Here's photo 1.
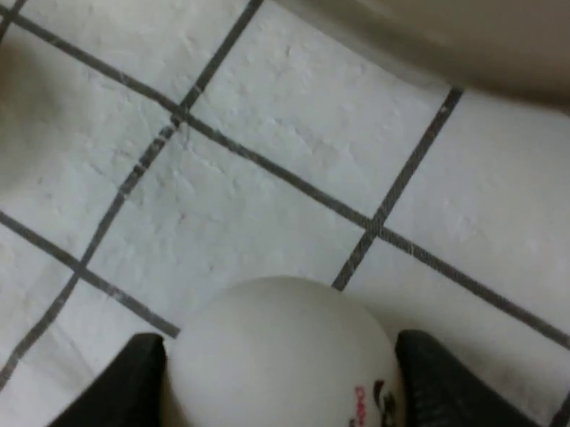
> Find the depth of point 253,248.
around 0.134 metres
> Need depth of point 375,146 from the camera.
around 0.136 metres
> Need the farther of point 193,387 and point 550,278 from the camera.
point 550,278
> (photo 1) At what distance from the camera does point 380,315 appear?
around 0.130 metres
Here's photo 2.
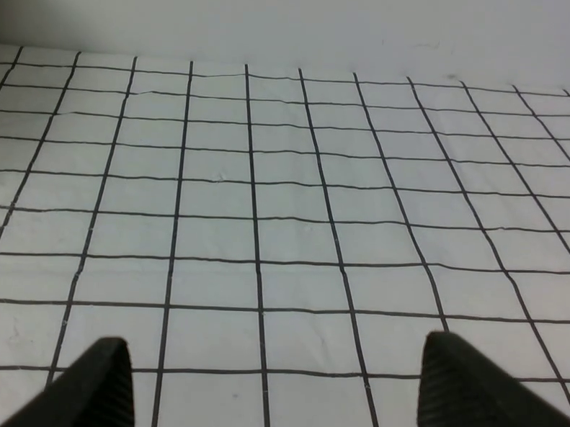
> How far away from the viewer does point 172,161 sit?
around 0.438 metres
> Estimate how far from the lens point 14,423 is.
around 0.084 metres
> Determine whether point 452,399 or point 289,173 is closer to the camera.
point 452,399
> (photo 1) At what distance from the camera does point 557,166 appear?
around 0.133 metres
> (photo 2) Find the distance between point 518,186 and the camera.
around 0.459 metres
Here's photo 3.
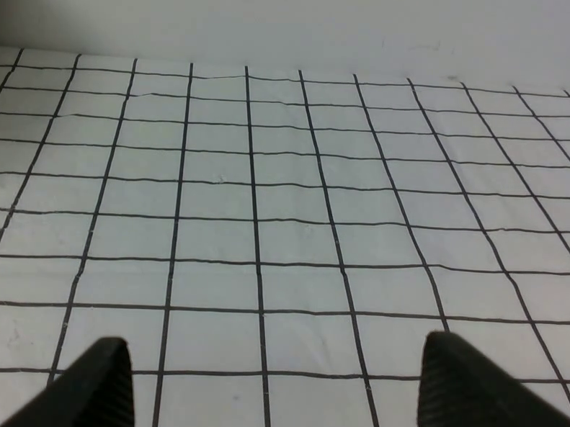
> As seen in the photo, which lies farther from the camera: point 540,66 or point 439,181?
point 540,66
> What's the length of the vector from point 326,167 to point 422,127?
around 0.106 metres
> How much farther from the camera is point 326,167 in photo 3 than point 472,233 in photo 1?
0.322 metres
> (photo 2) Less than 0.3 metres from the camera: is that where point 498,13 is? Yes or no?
no
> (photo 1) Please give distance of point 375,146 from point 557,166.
around 0.036 metres
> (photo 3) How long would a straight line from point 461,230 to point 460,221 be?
around 0.010 metres
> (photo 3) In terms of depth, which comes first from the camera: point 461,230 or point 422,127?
point 461,230
